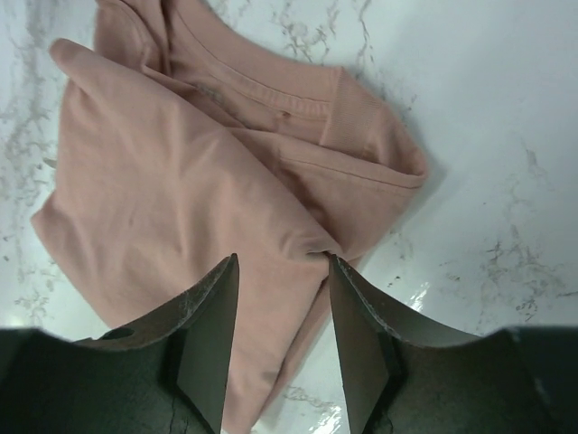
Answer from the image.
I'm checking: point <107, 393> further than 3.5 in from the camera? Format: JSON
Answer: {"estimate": false}
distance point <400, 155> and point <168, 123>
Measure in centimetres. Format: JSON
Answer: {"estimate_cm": 13.5}
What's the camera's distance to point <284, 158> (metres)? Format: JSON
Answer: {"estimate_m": 0.196}
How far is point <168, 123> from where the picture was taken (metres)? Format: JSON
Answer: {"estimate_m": 0.211}
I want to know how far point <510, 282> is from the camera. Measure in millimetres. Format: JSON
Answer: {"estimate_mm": 166}
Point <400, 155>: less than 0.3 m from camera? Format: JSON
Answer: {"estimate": true}
